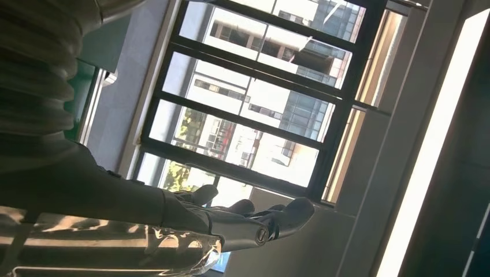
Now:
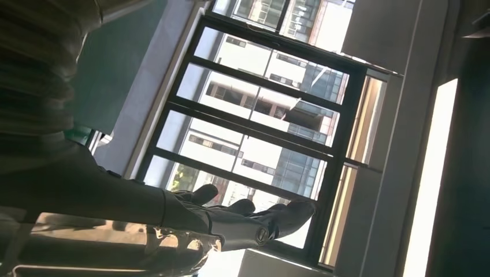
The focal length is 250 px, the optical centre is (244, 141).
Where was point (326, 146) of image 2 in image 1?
[335, 88]
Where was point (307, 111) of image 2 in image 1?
[317, 52]
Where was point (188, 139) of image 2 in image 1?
[193, 84]
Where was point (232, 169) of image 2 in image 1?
[239, 114]
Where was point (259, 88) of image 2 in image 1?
[266, 27]
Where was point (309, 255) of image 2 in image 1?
[312, 193]
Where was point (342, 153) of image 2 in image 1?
[351, 95]
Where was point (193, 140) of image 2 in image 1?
[199, 85]
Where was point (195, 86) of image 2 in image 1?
[198, 24]
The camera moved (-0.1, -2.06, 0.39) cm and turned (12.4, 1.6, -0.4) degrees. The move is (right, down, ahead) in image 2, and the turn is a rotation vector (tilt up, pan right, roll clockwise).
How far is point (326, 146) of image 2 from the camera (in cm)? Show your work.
In image 1: (335, 88)
Lens distortion: small
With the camera's turn undone = (335, 88) rotated by (-12.4, -1.6, 0.4) degrees = (325, 144)
Shift in y = 144 − 146 = -2 px, too small to triangulate
Depth ≈ 279.9 cm
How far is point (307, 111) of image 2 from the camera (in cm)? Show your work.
In image 1: (317, 52)
Lens distortion: small
With the camera's turn undone = (317, 52) rotated by (-12.4, -1.6, 0.4) degrees = (306, 110)
Shift in x = 306 − 307 = -1 px, too small to triangulate
Depth ≈ 290.6 cm
